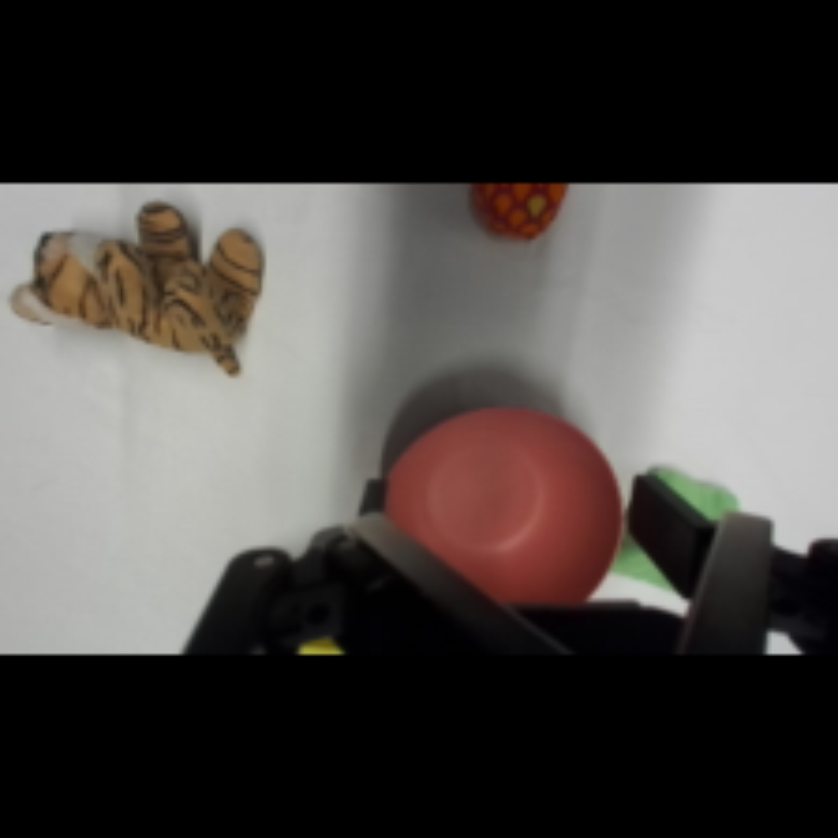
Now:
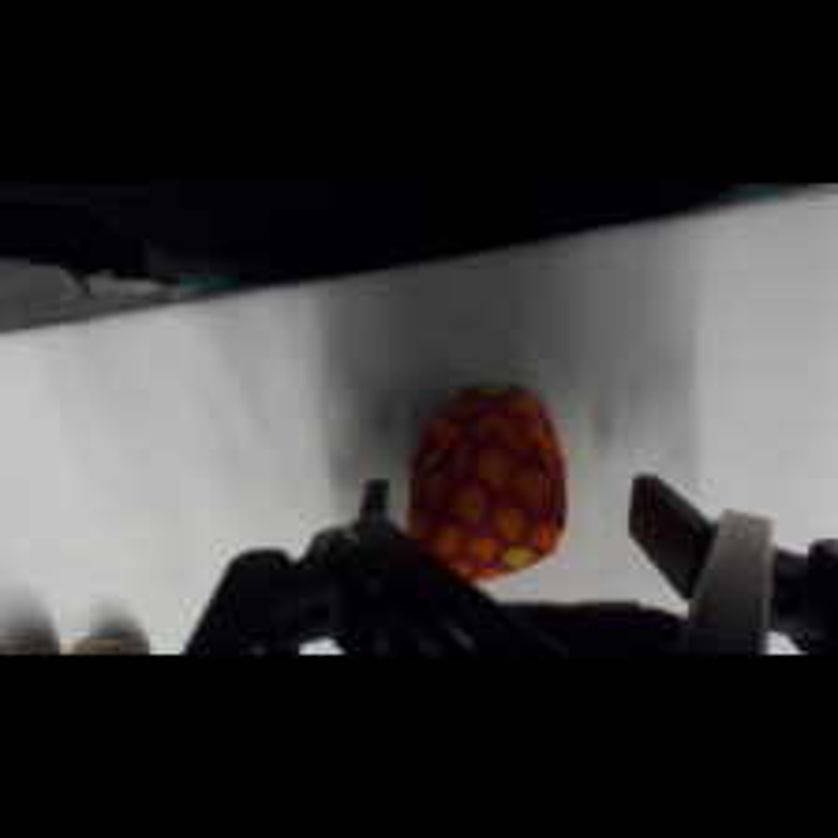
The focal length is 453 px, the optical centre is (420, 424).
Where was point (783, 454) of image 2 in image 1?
[672, 232]
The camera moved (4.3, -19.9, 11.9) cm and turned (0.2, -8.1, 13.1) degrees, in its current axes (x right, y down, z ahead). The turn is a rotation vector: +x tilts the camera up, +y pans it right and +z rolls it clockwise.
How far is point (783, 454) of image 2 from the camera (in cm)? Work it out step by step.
Match in image 1: (672, 232)
Lens distortion: small
Without the rotation = (672, 232) rotated by (-0.2, 8.1, -13.1) degrees = (706, 153)
Parallax in y = 153 − 454 = -301 px
Pixels from centre = 153 − 424 = -271 px
Depth = (focal length × move down − pixels from centre × move ahead) / parallax = (453 × (-19.9) − (-271) × 11.9) / (-301) = (-9014.7 − (-3224.9)) / (-301) = -5789.8 / (-301) = 19.2 cm
